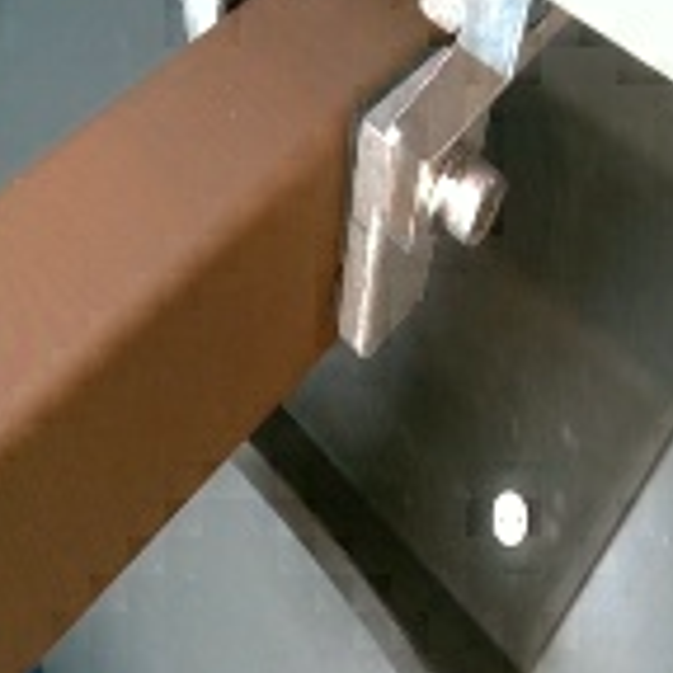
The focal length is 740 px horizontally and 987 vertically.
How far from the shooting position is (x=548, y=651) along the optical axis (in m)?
0.216

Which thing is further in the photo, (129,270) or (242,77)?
(242,77)

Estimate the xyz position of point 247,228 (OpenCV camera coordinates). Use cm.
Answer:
(-1.4, -1.2, 11.4)

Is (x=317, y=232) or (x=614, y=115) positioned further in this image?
(x=614, y=115)

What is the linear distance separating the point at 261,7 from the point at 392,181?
0.038 metres

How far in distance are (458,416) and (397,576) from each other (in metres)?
0.046

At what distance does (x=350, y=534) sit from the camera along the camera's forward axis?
0.198m

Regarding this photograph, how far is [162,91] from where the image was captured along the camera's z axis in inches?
4.86

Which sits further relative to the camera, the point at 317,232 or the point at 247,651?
the point at 247,651

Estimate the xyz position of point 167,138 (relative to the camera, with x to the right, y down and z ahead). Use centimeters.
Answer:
(-2.7, -2.4, 11.8)

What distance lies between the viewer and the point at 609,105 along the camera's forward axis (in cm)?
22.9

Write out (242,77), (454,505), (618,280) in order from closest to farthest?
1. (242,77)
2. (618,280)
3. (454,505)

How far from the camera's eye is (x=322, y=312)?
5.60 inches

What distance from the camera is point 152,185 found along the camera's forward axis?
0.372ft

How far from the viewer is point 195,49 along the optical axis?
129mm

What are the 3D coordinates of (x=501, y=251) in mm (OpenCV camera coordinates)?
(49, -19, 228)

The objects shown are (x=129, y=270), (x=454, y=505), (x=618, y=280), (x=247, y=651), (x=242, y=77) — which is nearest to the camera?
(x=129, y=270)

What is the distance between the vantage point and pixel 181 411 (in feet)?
0.394

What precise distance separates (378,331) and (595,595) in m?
0.110

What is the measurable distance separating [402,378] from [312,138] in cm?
12.3

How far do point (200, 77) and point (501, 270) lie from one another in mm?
127

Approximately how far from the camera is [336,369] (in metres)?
0.245

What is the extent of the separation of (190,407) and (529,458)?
0.415 feet
